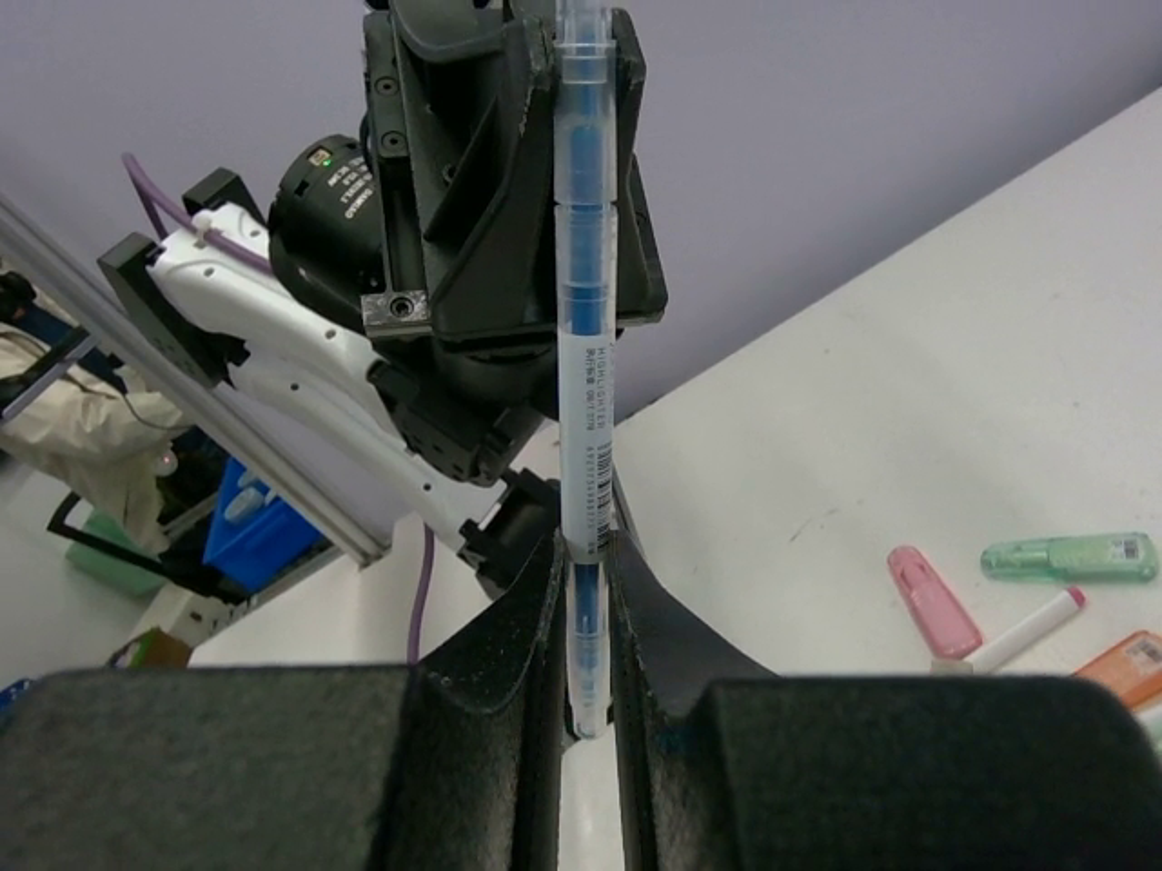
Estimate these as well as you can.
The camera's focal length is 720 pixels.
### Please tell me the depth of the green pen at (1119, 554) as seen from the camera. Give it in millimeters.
approx. 385 millimeters

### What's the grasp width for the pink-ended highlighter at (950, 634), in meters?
approx. 0.027 meters

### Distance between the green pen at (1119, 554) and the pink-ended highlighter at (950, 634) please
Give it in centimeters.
approx. 9.8 centimeters

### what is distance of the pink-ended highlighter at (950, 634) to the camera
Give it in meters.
approx. 0.406 meters

